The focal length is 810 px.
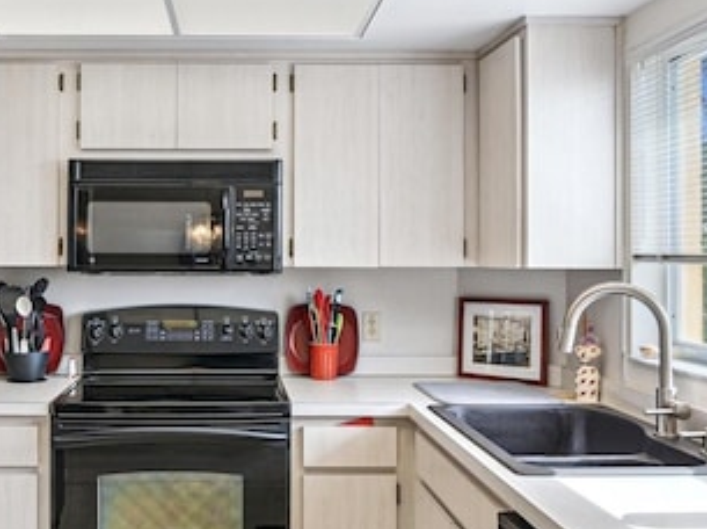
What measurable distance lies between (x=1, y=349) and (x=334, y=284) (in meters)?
1.31

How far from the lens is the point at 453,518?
2146 millimetres

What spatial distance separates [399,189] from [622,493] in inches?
62.0

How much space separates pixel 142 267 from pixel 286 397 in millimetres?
689

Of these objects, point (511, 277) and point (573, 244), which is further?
point (511, 277)

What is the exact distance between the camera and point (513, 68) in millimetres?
2741

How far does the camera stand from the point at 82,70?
2819 mm

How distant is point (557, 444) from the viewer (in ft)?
8.22

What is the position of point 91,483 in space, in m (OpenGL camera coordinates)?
(-0.81, -0.68, -2.39)

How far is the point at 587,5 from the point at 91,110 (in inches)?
65.2

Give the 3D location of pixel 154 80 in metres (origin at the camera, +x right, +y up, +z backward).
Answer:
(-0.72, 0.66, -2.86)

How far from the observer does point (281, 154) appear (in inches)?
115

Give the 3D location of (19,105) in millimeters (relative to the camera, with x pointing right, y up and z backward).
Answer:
(-1202, 574, -2782)

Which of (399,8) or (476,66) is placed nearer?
(399,8)

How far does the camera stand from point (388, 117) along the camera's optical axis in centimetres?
300

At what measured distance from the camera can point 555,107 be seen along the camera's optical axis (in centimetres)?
269

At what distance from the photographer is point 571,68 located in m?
2.70

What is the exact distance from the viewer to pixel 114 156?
9.34ft

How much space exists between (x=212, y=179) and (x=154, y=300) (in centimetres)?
57

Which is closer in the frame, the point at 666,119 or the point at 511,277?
the point at 666,119

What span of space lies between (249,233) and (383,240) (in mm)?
495
